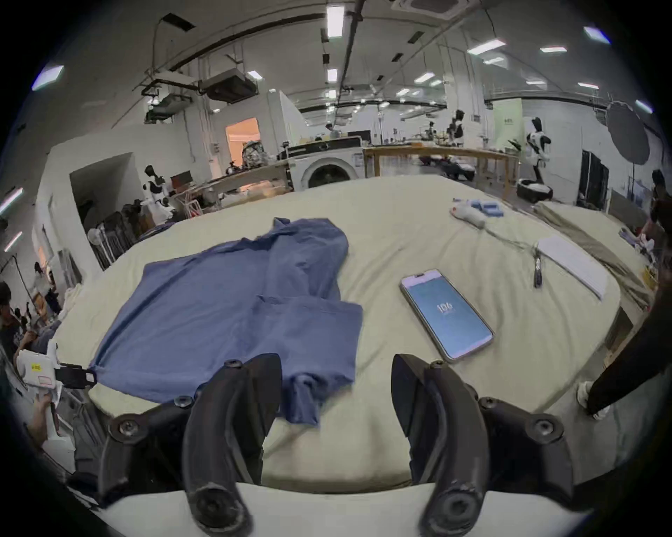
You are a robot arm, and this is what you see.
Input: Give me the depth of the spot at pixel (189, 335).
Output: 25.9 cm
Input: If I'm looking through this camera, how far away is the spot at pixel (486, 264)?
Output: 29.3 cm
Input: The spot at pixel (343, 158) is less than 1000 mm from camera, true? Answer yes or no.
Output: no
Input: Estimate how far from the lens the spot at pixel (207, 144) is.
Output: 448.2 cm
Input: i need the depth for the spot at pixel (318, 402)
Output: 17.4 cm
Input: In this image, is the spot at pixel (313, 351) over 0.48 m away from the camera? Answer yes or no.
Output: no
